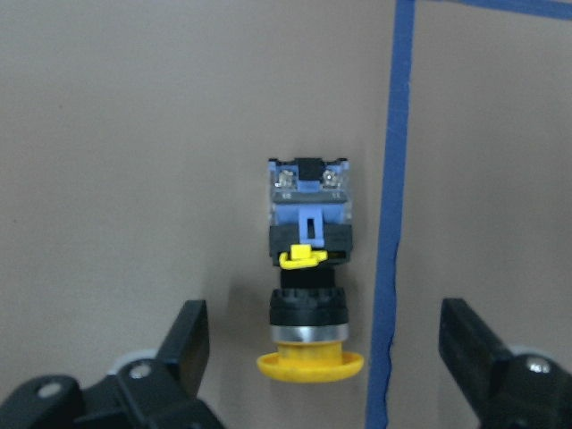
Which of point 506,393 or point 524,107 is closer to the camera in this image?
point 506,393

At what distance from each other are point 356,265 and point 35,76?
163 mm

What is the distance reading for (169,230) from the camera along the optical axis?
17.5 centimetres

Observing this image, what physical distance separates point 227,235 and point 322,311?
0.06m

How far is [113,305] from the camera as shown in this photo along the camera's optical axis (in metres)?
0.17

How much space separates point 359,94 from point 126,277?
13.0 centimetres

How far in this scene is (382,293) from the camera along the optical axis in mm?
177

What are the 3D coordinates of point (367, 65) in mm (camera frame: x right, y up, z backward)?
(35, 69, -196)

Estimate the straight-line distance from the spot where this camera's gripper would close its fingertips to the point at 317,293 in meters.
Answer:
0.02

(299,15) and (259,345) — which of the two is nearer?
(259,345)

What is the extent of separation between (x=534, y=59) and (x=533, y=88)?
15mm

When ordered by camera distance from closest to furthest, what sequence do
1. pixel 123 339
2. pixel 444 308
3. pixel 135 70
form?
pixel 444 308, pixel 123 339, pixel 135 70

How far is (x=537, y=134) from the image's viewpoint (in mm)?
195

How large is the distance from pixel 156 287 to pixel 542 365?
13.6 centimetres

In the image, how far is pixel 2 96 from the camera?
18.1cm

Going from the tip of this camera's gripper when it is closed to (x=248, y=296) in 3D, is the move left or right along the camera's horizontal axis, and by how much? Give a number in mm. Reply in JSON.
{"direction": "left", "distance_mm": 30}

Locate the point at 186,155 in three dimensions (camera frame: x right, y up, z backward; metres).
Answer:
(-0.046, 0.025, -0.182)

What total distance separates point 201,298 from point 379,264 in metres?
0.08

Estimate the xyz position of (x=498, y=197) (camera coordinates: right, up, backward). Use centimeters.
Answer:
(9.2, 0.7, -18.8)

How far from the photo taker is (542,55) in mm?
203

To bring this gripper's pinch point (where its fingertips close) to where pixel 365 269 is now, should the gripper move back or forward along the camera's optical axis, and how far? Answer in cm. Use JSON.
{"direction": "forward", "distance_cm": 1.9}

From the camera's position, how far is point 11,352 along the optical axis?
0.533 ft

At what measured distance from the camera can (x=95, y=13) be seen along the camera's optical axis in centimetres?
19.1

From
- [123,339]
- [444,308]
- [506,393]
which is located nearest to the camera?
[506,393]

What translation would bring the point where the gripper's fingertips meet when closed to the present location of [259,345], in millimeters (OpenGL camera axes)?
(-25, -15, -11)

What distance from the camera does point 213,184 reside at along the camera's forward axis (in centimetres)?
18.0

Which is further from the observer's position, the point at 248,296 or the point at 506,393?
the point at 248,296
